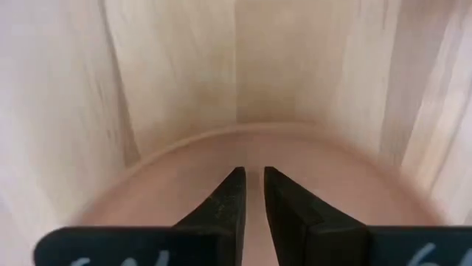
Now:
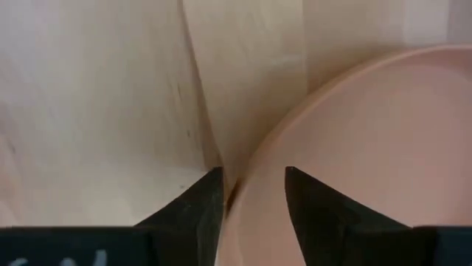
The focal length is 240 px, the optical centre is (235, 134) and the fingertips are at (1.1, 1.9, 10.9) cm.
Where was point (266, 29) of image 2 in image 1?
[195, 43]
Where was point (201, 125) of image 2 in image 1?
[122, 124]
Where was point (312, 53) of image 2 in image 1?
[243, 79]
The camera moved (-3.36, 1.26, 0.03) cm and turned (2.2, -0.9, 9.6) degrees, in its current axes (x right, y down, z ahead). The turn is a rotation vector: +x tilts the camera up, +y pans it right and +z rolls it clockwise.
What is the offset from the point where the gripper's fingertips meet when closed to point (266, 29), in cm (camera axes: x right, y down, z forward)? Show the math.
Same point in image 1: (195, 43)
Lens distortion: small
With the camera's turn undone = (195, 43) rotated by (-2.2, 0.9, -9.6) degrees = (186, 61)
Disparity in x = 186 - 266 = -80 px
Pixels from centre = 186 - 235 = -49 px
Depth = (focal length * move right - pixels from centre * move ahead) / disparity = (240 * (-3.36) - (-49) * 0.03) / (-80) = (-806.4 - (-1.47)) / (-80) = -804.93 / (-80) = 10.1 cm
Right of the camera = (x - centre x) * depth / focal length = (266 - 235) * 10.1 / 240 = 1.3 cm
Down from the camera = (y - centre y) * depth / focal length = (29 - 134) * 10.1 / 240 = -4.4 cm
From the fingertips = (right, down, depth) - fingertips = (1.3, -4.4, 10.1) - (1.1, 1.9, 10.9) = (0.2, -6.3, -0.8) cm
Would closing now pinch that exact spot? no
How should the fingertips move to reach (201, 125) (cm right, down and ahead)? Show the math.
Same point in image 1: (122, 124)
Lens distortion: small
With the camera's turn undone = (122, 124) rotated by (-2.2, 0.9, -9.6) degrees = (127, 152)
Disparity in x = 127 - 201 = -74 px
Pixels from centre = 127 - 235 = -108 px
Depth = (focal length * move right - pixels from centre * move ahead) / disparity = (240 * (-3.36) - (-108) * 0.03) / (-74) = (-806.4 - (-3.24)) / (-74) = -803.16 / (-74) = 10.9 cm
Right of the camera = (x - centre x) * depth / focal length = (201 - 235) * 10.9 / 240 = -1.5 cm
Down from the camera = (y - centre y) * depth / focal length = (125 - 134) * 10.9 / 240 = -0.4 cm
From the fingertips = (right, down, depth) - fingertips = (-1.5, -0.4, 10.9) - (1.1, 1.9, 10.9) = (-2.6, -2.3, 0.0) cm
Would closing now pinch that exact spot? no
